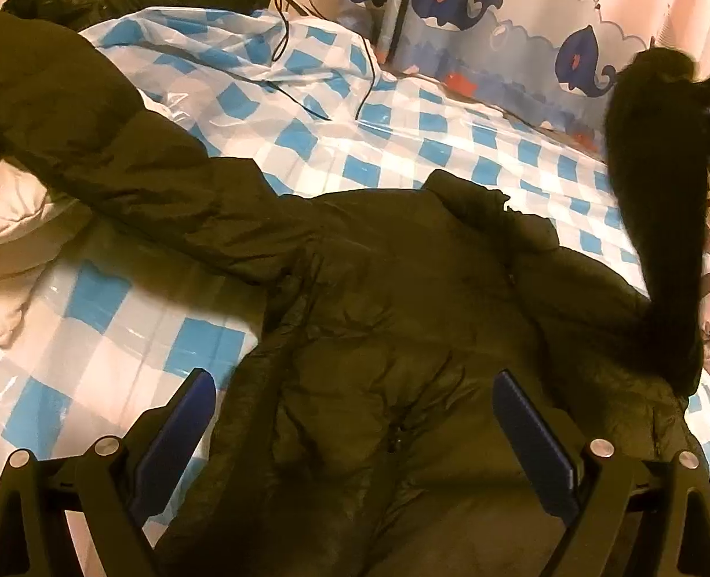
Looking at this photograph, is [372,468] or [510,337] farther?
[510,337]

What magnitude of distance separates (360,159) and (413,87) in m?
0.311

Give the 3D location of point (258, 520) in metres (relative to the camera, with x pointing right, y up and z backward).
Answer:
(-0.054, -0.133, -0.169)

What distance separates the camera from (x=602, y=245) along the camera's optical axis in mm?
576

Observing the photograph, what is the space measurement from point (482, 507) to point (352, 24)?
1.041m

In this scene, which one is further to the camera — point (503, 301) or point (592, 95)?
point (592, 95)

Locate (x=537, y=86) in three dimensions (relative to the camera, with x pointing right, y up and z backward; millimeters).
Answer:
(528, 573, -813)

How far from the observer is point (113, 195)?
0.176 m

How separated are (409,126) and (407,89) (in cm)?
14.6

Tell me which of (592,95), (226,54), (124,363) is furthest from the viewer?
(592,95)

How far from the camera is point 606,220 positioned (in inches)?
24.64

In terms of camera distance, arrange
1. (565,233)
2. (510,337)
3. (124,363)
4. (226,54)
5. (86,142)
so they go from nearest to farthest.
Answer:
(86,142) < (124,363) < (510,337) < (226,54) < (565,233)

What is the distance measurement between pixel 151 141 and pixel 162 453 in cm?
25.0

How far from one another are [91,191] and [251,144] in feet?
0.972

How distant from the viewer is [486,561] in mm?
162

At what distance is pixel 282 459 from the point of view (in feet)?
0.655

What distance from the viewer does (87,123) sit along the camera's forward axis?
17.7 centimetres

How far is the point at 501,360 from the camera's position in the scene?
28.1cm

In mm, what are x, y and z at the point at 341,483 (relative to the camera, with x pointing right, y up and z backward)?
(-8, -122, -201)

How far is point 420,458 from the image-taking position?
0.697 ft

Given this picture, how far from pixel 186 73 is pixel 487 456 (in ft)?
1.709

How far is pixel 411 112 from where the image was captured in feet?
2.086

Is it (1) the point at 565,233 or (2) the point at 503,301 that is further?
(1) the point at 565,233
